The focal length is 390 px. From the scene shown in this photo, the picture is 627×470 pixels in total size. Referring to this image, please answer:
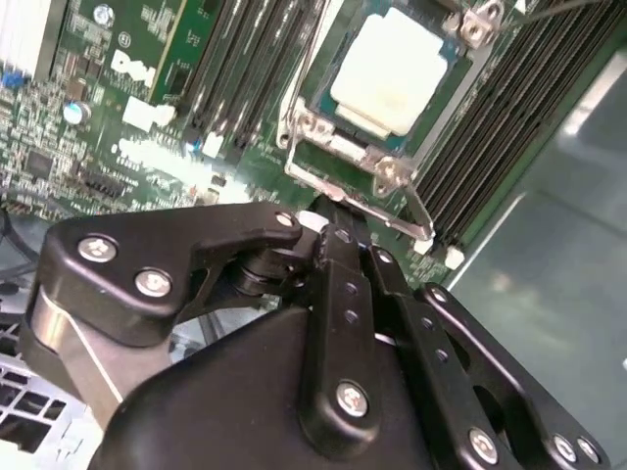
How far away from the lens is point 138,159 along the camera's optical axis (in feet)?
0.627

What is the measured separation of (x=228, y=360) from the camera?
0.215 ft

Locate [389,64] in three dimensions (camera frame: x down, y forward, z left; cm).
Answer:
(-7.5, 17.2, -3.5)

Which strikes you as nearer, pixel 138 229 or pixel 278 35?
pixel 138 229

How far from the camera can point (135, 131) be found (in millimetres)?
186

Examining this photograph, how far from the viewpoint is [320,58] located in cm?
17.4

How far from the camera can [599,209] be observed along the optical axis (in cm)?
15.8

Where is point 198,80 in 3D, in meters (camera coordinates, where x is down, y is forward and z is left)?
(-0.069, 0.174, 0.051)

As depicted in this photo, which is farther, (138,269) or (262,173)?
(262,173)

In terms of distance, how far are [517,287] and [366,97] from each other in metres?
0.112

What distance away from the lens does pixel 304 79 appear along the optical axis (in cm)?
17.8

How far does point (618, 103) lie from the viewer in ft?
0.572

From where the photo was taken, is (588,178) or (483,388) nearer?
(483,388)

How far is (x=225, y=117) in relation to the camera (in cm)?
18.2

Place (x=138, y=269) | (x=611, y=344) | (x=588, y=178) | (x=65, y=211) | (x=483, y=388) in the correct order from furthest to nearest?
(x=65, y=211) > (x=588, y=178) > (x=611, y=344) > (x=483, y=388) > (x=138, y=269)

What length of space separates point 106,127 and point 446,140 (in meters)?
0.166

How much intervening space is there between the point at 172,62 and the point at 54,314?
0.376ft

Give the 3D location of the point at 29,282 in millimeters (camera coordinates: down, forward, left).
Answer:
(30, 232, 170)

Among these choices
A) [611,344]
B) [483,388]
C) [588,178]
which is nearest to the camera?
[483,388]

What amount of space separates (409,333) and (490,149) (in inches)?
5.64

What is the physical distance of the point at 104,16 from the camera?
16.4 centimetres

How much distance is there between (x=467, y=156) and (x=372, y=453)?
169 millimetres
